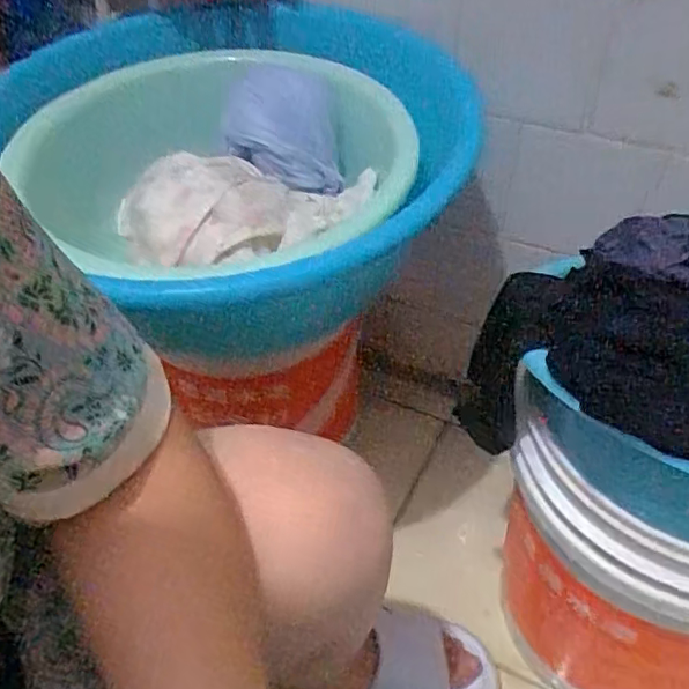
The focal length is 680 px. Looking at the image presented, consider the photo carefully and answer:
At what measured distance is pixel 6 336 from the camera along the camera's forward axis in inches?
9.87

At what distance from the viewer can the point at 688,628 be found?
0.516 metres

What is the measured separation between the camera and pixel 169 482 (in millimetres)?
321

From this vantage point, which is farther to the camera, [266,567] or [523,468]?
[523,468]

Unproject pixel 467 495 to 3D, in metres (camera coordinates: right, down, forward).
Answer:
(0.163, 0.199, 0.900)

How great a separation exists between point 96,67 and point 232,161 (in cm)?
20.5

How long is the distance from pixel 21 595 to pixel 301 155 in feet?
1.577

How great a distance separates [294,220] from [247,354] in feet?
0.653

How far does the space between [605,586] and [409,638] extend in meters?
0.294

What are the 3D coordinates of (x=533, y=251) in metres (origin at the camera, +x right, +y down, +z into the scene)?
(0.222, -0.109, 0.801)

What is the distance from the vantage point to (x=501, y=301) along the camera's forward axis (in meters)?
0.587

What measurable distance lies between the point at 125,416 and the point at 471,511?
66.4 centimetres

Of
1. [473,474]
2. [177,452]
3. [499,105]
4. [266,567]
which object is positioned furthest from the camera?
[473,474]

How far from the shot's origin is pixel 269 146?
680 mm

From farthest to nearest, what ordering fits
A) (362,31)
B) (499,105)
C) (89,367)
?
1. (499,105)
2. (362,31)
3. (89,367)

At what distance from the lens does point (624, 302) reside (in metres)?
0.548

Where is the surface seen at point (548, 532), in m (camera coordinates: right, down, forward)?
(0.172, 0.158, 0.574)

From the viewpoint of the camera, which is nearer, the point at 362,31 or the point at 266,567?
the point at 266,567

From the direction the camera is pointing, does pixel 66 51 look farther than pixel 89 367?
Yes

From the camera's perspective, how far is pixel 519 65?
69.3 cm

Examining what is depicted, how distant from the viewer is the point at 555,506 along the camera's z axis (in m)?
0.550

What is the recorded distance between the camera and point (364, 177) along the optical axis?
2.146 feet

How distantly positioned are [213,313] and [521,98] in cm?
40.4
